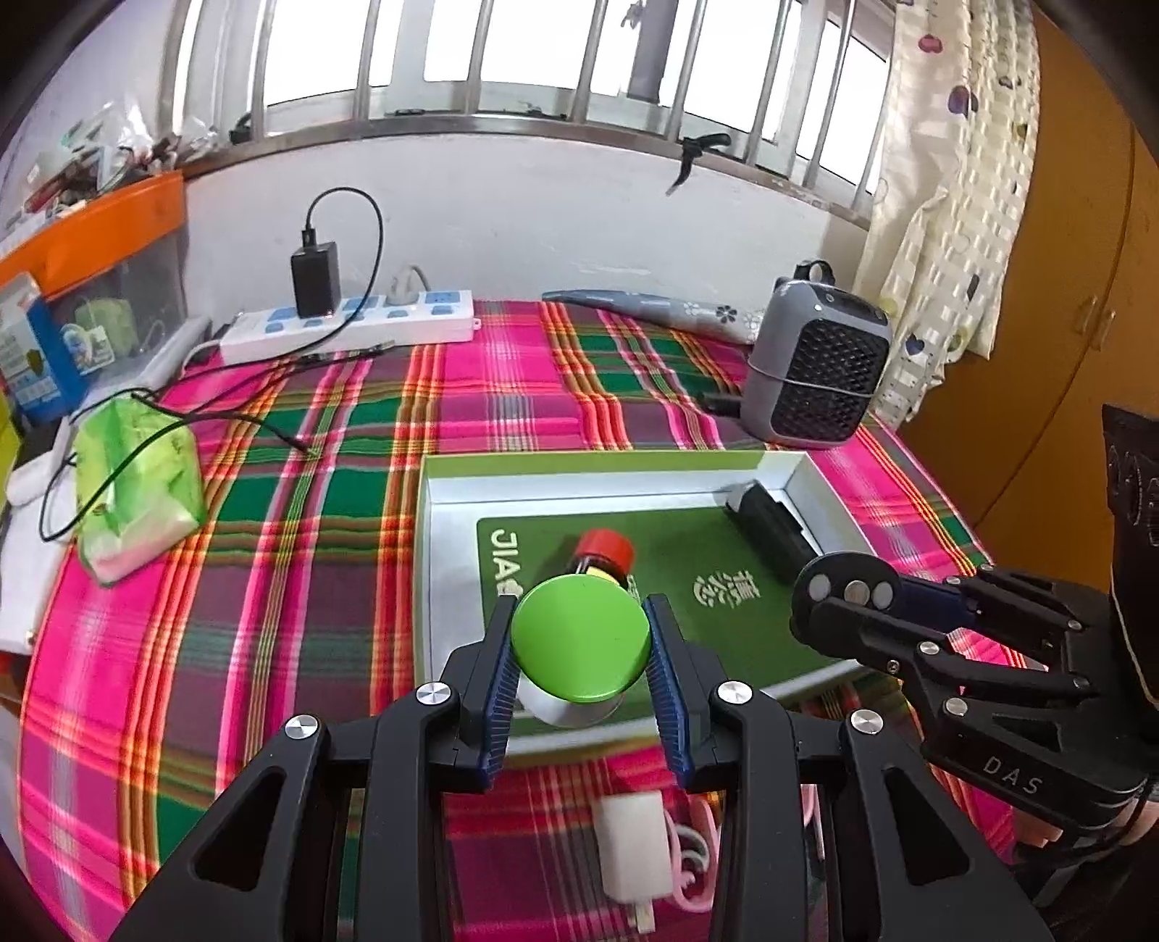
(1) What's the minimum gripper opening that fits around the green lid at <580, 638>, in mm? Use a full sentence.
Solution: Width-wise, the green lid at <580, 638> comes in at 33mm.
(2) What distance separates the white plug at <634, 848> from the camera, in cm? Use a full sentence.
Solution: From the viewpoint of this photo, the white plug at <634, 848> is 10.8cm away.
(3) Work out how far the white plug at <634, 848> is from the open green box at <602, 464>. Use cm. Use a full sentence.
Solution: Between the white plug at <634, 848> and the open green box at <602, 464>, the distance is 18.5cm.
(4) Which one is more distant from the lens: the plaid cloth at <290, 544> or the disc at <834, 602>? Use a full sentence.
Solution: Of the pair the plaid cloth at <290, 544> and the disc at <834, 602>, the one farther out is the plaid cloth.
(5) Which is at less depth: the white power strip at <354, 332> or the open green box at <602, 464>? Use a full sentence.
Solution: In the comparison between the white power strip at <354, 332> and the open green box at <602, 464>, the closer to the camera is the open green box.
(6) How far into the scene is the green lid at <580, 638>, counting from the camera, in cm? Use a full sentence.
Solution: The green lid at <580, 638> appears at a camera distance of 10.0cm.
